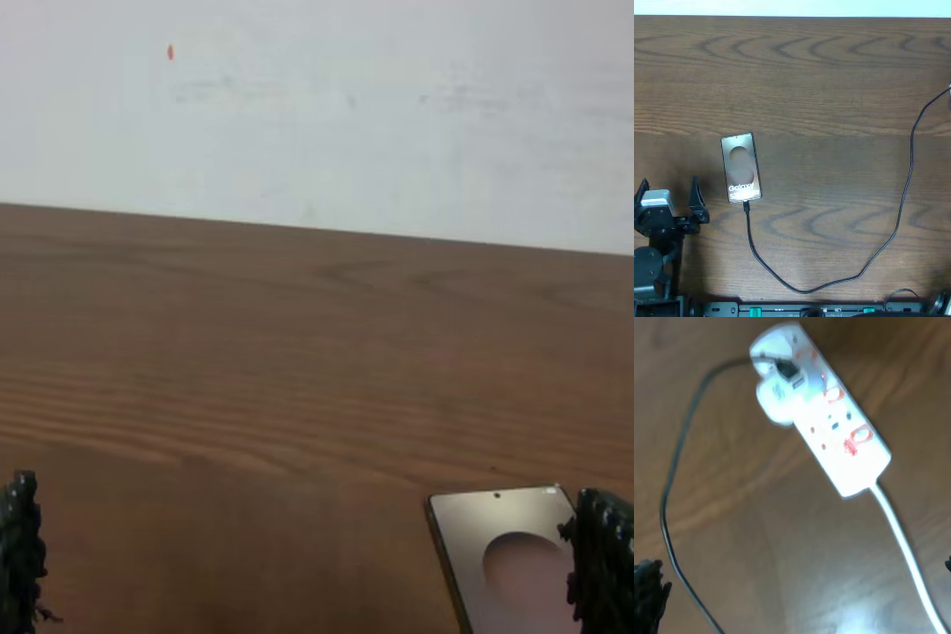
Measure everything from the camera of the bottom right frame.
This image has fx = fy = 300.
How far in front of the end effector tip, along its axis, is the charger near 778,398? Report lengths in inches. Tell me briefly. I'd say 9.0 inches.
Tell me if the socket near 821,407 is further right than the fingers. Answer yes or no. yes
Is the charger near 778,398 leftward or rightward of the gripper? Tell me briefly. Pretty sure it's left.
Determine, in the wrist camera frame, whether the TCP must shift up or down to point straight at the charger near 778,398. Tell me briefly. Needs to go up.
